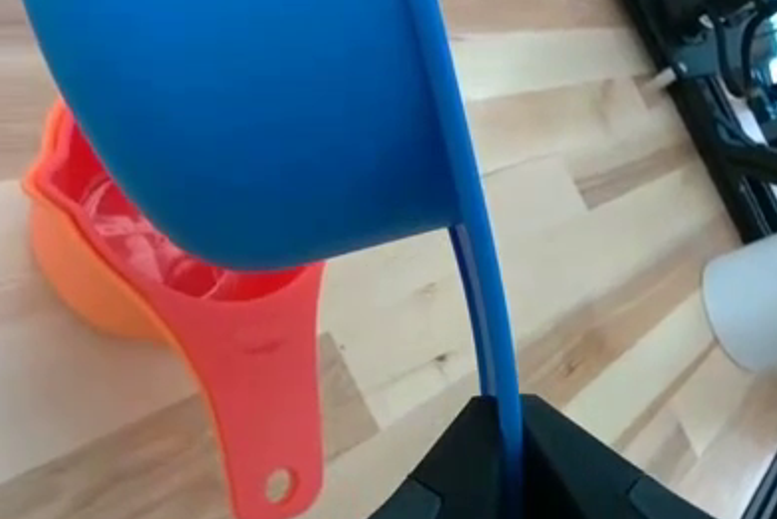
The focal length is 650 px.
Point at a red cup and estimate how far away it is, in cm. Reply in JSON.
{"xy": [249, 366], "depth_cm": 16.9}
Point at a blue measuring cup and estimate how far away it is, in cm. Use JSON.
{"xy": [261, 88], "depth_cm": 7.8}
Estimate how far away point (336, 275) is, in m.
0.29
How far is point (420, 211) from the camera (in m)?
0.09
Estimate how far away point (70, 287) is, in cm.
20.0
